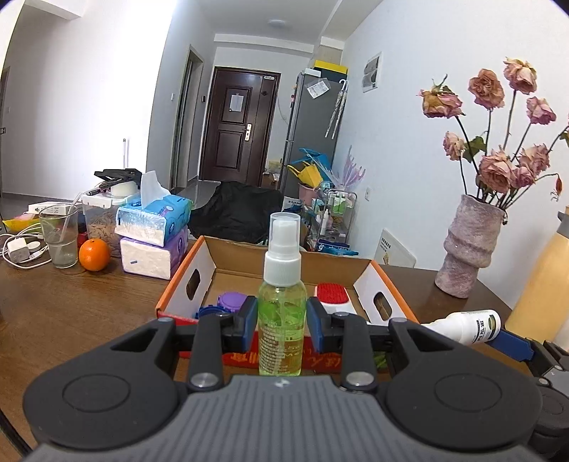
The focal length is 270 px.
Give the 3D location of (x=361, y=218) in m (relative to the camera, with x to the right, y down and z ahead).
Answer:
(0.582, -0.139, 1.934)

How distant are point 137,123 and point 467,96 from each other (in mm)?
2678

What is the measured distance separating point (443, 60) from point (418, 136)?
1.520 feet

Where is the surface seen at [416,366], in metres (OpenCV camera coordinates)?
(0.037, 0.036, 0.060)

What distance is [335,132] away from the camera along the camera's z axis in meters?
2.811

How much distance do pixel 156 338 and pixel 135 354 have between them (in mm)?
13

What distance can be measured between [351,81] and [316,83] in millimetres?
396

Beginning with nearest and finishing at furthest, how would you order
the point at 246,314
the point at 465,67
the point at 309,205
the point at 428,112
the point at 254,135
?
the point at 246,314 → the point at 428,112 → the point at 465,67 → the point at 309,205 → the point at 254,135

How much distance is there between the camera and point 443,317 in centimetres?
45.5

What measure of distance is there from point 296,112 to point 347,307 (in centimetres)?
279.5

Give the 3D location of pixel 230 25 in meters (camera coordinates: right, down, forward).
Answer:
(-0.800, -3.229, 3.036)

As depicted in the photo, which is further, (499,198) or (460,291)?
(460,291)

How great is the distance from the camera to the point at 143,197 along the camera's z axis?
39.3cm

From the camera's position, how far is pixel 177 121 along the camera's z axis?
316.5cm

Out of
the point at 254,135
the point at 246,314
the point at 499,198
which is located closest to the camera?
the point at 246,314

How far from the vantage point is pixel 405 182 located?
1.360m

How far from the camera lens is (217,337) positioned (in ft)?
0.274

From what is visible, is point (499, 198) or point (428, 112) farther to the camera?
point (499, 198)

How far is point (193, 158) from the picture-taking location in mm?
4029

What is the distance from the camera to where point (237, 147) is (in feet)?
14.462

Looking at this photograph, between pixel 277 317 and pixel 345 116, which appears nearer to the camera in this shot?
pixel 277 317

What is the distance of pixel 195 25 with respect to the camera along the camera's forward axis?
97.18 inches

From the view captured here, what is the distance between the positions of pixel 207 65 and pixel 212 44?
0.404 meters
